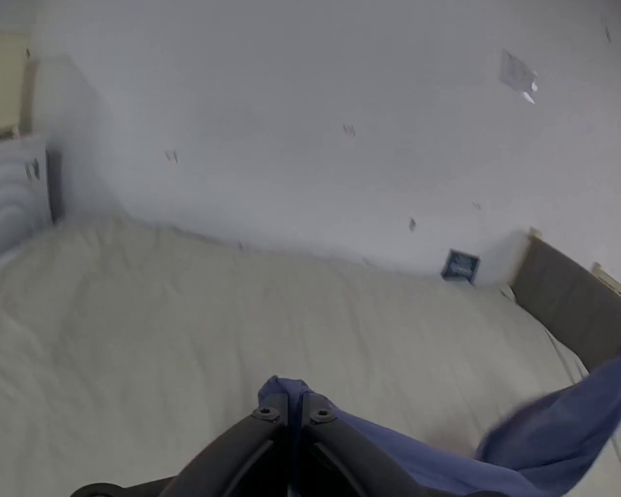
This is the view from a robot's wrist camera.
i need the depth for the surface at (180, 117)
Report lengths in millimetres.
Depth: 902 mm.

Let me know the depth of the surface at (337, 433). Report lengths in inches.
About 2.8 in from the camera.

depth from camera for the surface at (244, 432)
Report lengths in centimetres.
Estimated at 7.1 cm.

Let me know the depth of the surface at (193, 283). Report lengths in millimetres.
663 mm from the camera.

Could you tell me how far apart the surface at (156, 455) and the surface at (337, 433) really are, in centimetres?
Approximately 35.9 cm.

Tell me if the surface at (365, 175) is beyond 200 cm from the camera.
No

